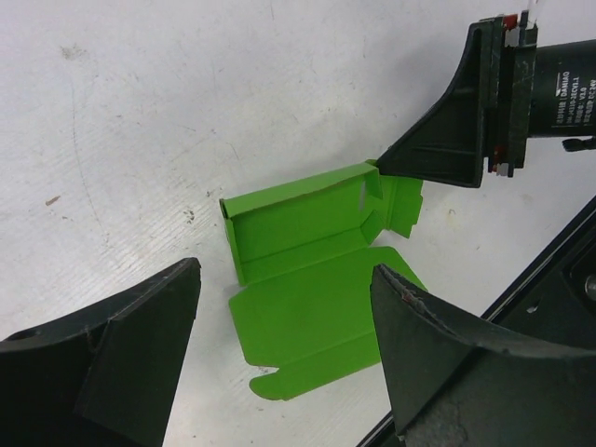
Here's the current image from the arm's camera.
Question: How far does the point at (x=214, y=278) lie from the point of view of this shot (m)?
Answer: 0.326 m from the camera.

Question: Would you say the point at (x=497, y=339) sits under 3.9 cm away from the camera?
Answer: no

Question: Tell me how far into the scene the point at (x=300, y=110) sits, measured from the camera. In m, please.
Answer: 0.354 m, roughly.

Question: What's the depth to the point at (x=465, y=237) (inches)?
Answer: 15.2 in, roughly.

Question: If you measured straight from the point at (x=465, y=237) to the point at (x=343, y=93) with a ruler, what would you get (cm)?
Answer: The distance is about 19.6 cm.

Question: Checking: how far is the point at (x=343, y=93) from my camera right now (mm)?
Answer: That's 366 mm.

